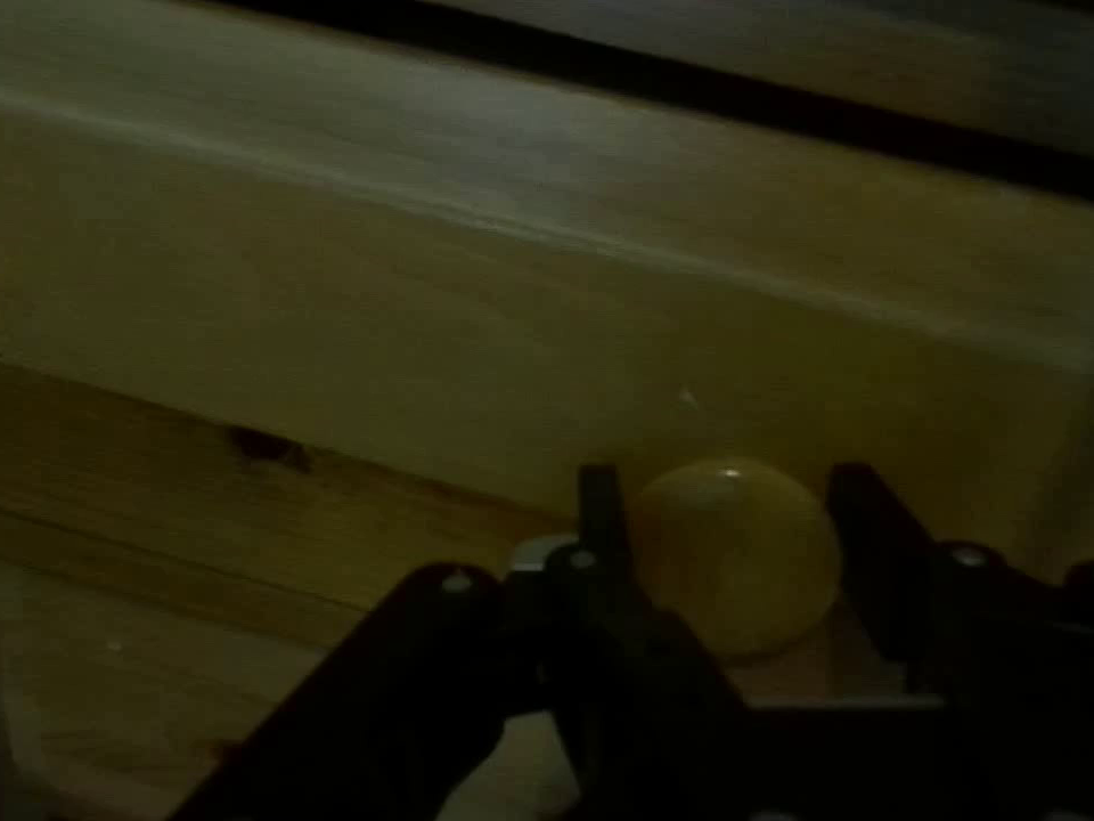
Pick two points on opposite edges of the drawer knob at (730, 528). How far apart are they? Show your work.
Physical size: about 4.1 cm
Opposite edges: (715, 458), (759, 654)
Size in pixels = sqrt((759 - 715)^2 + (654 - 458)^2) = 201 px
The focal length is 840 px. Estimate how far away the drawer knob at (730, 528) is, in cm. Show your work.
Distance = focal length * physical size / size in pixels = 840 * 4.1 / 201 = 17.1 cm
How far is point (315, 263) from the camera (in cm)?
16.9
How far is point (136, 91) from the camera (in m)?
0.163
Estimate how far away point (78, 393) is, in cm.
19.4
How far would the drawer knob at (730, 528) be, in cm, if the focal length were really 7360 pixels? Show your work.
Distance = focal length * physical size / size in pixels = 7360 * 4.1 / 201 = 150.1 cm
